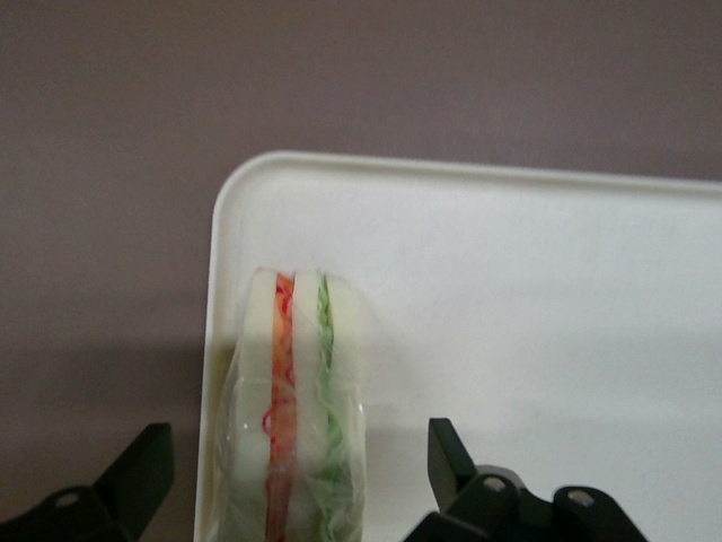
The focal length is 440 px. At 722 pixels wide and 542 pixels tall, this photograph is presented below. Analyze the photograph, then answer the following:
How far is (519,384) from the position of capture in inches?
8.71

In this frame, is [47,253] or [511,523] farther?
[47,253]

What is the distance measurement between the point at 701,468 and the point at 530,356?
10.5 cm

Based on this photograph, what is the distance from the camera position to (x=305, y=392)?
0.18m

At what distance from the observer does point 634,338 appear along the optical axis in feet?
0.73

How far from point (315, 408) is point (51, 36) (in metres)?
0.22

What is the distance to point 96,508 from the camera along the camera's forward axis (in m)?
0.10

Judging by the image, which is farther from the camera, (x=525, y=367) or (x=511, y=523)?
(x=525, y=367)

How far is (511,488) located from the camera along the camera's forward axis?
4.02 inches

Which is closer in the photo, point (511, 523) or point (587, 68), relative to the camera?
point (511, 523)

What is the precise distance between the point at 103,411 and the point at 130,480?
5.00 inches

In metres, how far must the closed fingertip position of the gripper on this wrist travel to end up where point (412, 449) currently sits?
0.07

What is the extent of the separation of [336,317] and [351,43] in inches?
5.46

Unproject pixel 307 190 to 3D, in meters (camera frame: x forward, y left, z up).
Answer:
(0.219, 0.028, 0.043)

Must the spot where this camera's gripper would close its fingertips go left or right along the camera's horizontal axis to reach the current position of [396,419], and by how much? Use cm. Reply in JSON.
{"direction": "right", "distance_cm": 2.8}

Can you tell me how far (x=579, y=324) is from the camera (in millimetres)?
222

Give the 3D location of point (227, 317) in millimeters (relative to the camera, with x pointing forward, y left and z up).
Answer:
(218, 68, -20)

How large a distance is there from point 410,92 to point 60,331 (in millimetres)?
213

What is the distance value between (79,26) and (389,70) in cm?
15.7

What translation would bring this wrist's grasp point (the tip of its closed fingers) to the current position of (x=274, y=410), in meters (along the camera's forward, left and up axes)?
(0.005, 0.022, 0.001)

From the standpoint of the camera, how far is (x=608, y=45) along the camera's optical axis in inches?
8.81

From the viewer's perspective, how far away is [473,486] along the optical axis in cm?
10.4

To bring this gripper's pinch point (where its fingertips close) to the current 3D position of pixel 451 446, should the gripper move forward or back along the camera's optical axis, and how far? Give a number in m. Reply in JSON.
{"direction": "back", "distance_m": 0.039}

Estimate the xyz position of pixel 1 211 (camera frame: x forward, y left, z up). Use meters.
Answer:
(0.217, 0.181, 0.032)

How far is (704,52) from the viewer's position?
8.84 inches
